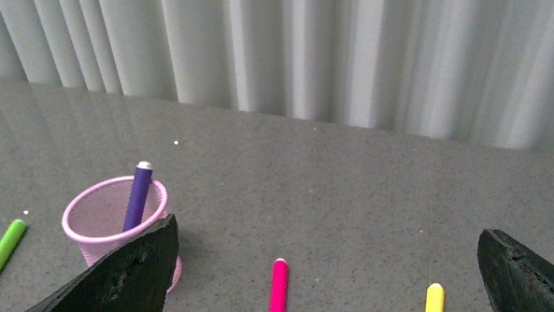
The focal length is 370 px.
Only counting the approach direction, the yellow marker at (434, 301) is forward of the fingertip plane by 156 mm.
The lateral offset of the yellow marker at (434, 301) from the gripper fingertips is 120 mm right.
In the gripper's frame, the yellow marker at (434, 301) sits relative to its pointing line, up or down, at 226 mm down.
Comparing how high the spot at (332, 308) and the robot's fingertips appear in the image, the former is lower.
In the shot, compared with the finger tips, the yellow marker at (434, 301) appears lower.
